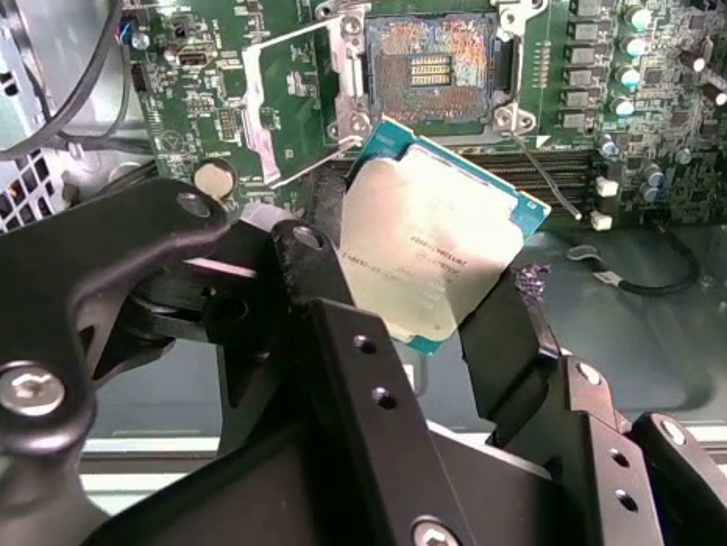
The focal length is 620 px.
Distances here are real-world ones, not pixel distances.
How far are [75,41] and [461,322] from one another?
0.256 m

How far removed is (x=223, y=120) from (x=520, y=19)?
14.9 cm

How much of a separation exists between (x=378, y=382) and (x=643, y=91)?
26.9cm

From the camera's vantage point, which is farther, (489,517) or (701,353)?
(701,353)

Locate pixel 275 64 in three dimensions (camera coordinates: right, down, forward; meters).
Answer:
(-0.042, -0.099, 0.294)

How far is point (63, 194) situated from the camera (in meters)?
0.348

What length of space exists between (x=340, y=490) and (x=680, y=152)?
0.989 ft

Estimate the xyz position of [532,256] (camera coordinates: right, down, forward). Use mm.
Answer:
(91, -9, 332)

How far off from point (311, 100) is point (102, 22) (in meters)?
0.106

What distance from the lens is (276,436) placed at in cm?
7.6

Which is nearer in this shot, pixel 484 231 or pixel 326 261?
pixel 326 261

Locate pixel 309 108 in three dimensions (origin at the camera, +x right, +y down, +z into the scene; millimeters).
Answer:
(-26, -81, 305)

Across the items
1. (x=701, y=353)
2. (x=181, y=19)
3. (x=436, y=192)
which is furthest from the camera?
(x=181, y=19)

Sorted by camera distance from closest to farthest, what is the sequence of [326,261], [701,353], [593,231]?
[326,261], [701,353], [593,231]

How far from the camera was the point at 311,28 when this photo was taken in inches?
10.81

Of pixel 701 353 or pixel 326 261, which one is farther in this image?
pixel 701 353

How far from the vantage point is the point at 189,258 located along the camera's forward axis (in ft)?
0.331

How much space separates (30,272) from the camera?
0.077 meters

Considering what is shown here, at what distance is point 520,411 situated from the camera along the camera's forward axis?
11.8cm

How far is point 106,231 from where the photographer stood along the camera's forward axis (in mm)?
89

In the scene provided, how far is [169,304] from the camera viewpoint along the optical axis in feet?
0.354

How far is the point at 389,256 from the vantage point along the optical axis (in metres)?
0.145

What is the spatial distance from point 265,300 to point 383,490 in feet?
0.171
